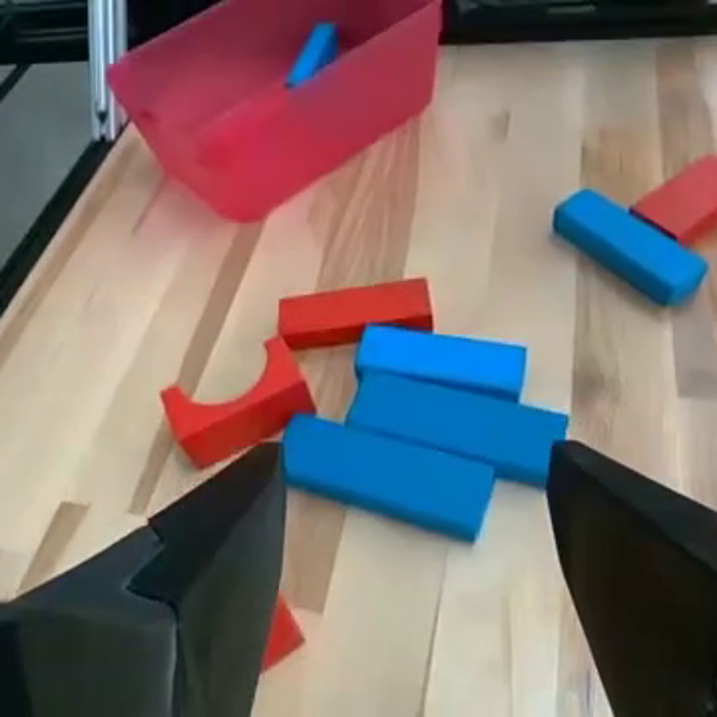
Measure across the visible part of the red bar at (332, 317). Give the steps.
Real size ≈ 7.3 cm
Endpoints: (280, 326), (428, 303)
Size in the image = sqrt((428 - 280)^2 + (326 - 303)^2) = 150 px
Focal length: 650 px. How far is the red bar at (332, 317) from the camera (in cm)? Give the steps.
Depth = focal length * real size / size in the image = 650 * 7.3 / 150 = 31.6 cm
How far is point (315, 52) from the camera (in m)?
0.44
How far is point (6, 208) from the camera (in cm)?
182.7
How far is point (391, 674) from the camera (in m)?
0.23
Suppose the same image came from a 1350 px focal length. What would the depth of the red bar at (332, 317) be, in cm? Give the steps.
Depth = focal length * real size / size in the image = 1350 * 7.3 / 150 = 65.7 cm
